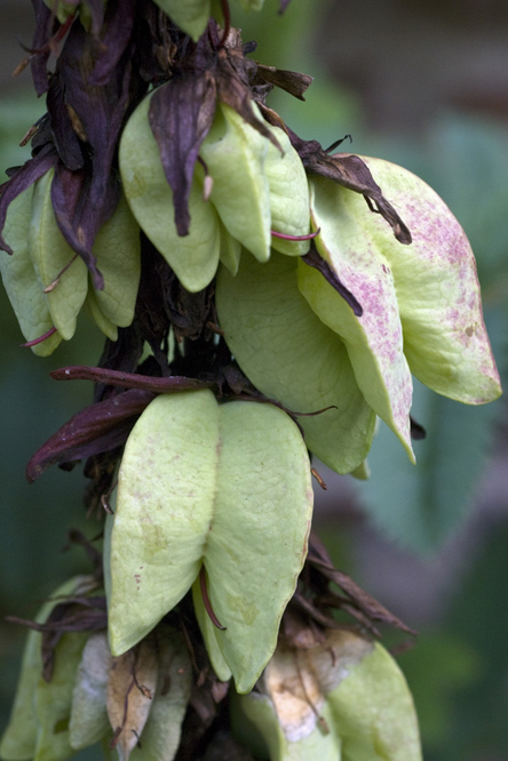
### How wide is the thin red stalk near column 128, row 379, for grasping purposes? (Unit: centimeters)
0.2

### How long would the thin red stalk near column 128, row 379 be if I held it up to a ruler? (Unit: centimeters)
2.3

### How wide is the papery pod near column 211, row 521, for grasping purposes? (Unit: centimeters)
2.7

